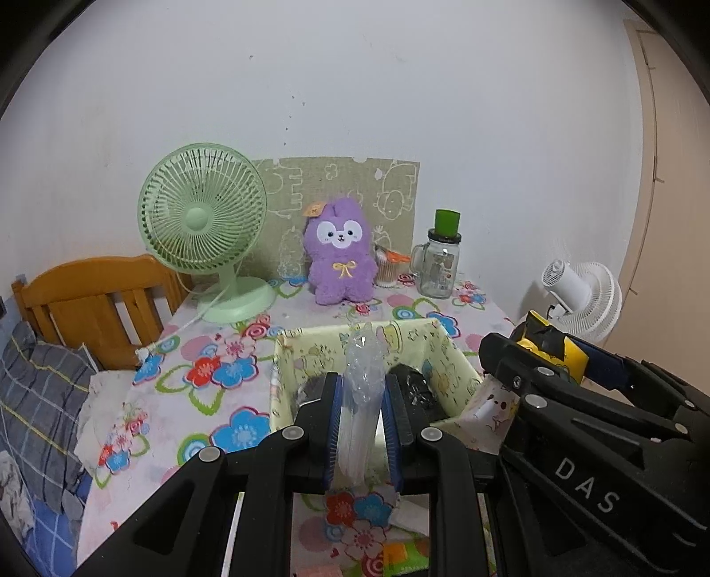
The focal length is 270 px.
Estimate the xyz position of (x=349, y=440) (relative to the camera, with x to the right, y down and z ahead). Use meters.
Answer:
(-0.004, 0.060, 0.115)

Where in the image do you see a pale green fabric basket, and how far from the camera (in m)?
[452,355], 0.284 m

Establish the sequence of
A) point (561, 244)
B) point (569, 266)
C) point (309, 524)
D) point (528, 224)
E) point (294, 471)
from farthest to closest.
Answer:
1. point (561, 244)
2. point (528, 224)
3. point (569, 266)
4. point (309, 524)
5. point (294, 471)

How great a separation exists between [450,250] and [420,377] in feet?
1.014

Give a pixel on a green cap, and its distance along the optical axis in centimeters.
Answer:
(447, 223), 50.3 centimeters

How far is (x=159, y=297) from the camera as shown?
59.1cm

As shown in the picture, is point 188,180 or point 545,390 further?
point 188,180

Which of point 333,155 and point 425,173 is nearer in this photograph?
point 333,155

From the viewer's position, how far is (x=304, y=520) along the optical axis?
200 millimetres

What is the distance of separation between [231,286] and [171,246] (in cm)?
17.3

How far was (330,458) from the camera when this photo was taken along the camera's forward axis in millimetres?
76

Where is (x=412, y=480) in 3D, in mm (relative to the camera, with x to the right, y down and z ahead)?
(15, 48, 65)

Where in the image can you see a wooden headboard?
[92,297]

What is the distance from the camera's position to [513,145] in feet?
1.781

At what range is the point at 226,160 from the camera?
0.316 meters

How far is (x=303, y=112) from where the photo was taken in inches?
17.90

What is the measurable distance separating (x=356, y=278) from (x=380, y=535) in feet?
1.423

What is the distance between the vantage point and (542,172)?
0.589 metres

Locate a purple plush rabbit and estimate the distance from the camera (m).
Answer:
(339,253), 0.516 m

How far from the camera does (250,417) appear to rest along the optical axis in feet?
0.993

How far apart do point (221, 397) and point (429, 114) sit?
26.88 inches

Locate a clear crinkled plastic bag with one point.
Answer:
(360, 399)

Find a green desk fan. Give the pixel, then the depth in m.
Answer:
[204, 221], 0.334 m
